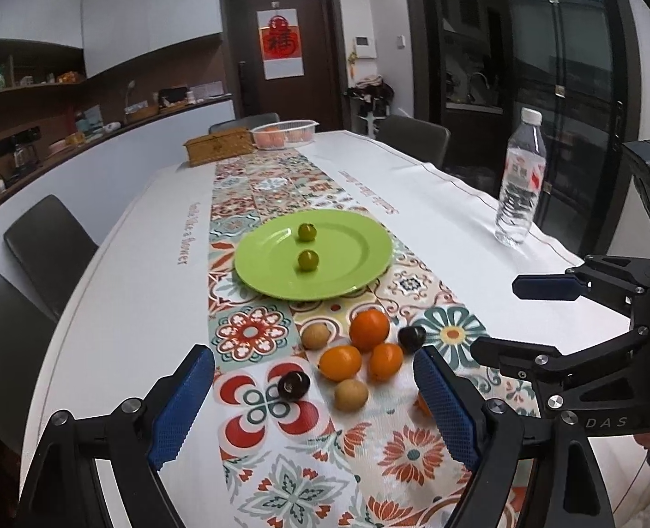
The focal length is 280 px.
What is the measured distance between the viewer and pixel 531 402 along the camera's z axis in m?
0.19

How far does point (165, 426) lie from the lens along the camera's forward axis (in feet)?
0.21

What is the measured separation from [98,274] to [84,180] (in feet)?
3.65

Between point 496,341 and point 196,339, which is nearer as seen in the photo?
point 496,341

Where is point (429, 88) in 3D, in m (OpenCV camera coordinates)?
(0.753, -1.249, 1.641)

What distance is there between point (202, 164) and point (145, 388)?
0.93 meters

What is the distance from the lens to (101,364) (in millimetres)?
256

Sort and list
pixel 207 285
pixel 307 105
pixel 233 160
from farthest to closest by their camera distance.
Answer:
pixel 307 105, pixel 233 160, pixel 207 285

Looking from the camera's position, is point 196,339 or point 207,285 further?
point 207,285

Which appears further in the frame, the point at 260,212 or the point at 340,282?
the point at 260,212

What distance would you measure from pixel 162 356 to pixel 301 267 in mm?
204

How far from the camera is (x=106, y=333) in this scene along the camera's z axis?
298 mm

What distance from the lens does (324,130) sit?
94.11 inches

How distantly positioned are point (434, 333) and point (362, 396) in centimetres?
11.4

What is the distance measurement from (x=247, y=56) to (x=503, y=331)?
251.0cm

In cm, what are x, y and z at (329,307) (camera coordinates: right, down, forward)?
(0.5, 4.9, 32.2)

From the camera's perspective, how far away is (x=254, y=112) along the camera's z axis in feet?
6.95

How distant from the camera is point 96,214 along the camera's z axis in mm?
1125

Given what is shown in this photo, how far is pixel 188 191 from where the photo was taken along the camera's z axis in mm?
719

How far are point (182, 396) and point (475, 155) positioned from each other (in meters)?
2.66

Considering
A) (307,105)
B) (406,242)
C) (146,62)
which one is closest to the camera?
(406,242)

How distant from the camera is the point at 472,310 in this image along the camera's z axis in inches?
11.68

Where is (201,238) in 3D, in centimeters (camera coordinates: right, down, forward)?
(-22.5, -4.8, 48.2)
